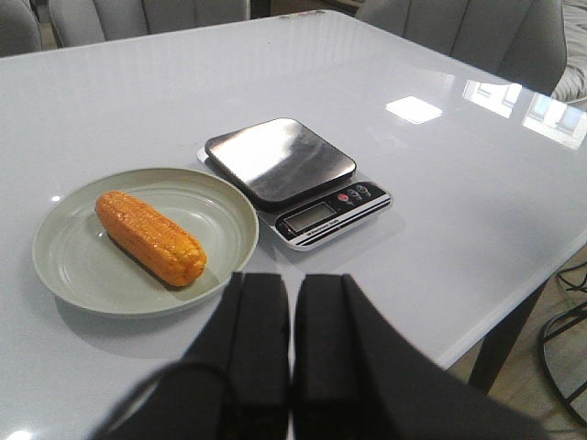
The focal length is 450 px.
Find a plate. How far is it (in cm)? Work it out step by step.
Position in the image: (78, 261)
Edges: (33, 247), (257, 237)
Size in the image = √((257 − 33)² + (247 − 237)²) = 224 px
Real size ≈ 19.2 cm
Depth = focal length × real size / size in the image = 450 × 19.2 / 224 = 38.6 cm
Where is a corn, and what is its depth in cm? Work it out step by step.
Position in the image: (156, 240)
Edges: (133, 256), (165, 216)
Size in the image = √((165 − 133)² + (256 − 216)²) = 51 px
Real size ≈ 4.4 cm
Depth = focal length × real size / size in the image = 450 × 4.4 / 51 = 38.8 cm
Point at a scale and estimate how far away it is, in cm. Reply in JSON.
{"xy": [304, 187], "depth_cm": 47.4}
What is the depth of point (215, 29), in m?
0.961
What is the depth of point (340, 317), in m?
0.095
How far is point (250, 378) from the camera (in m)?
0.077
